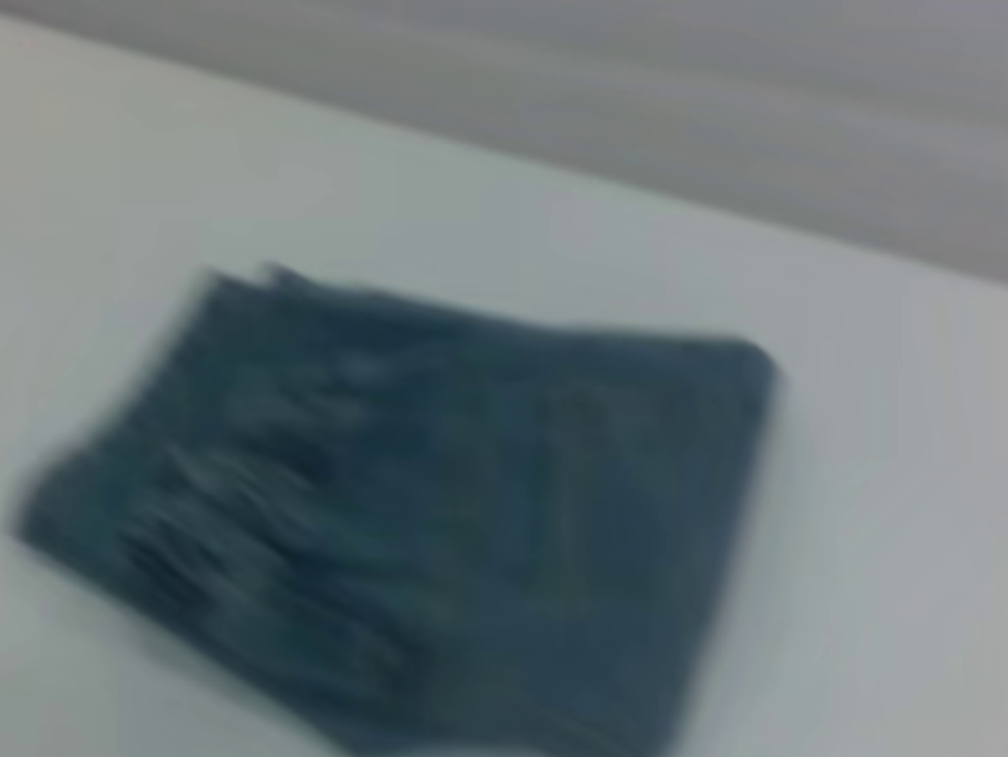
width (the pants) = 28.9 centimeters.
